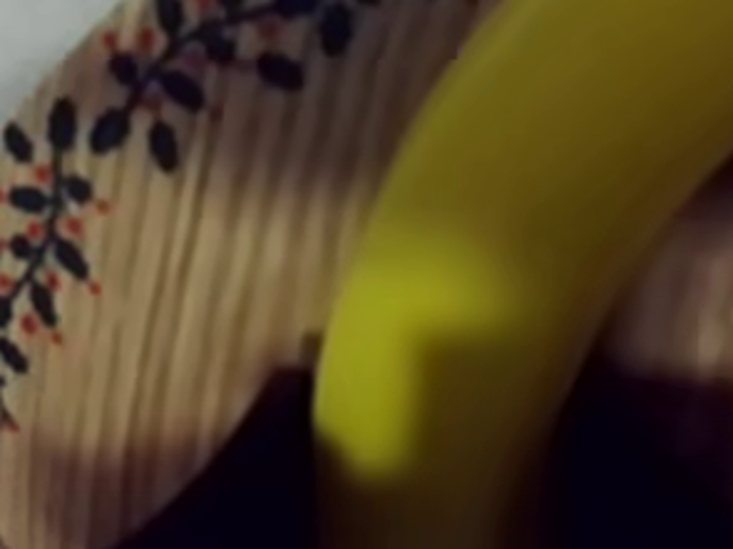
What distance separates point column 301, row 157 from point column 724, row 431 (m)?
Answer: Around 0.077 meters.
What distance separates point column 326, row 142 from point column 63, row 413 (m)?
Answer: Around 0.072 meters.
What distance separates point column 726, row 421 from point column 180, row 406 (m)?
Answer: Around 0.089 meters.
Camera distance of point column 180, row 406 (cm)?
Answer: I'd say 16.0 centimeters.
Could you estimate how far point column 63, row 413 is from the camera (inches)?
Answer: That's 6.6 inches.
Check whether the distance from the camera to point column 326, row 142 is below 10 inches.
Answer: yes
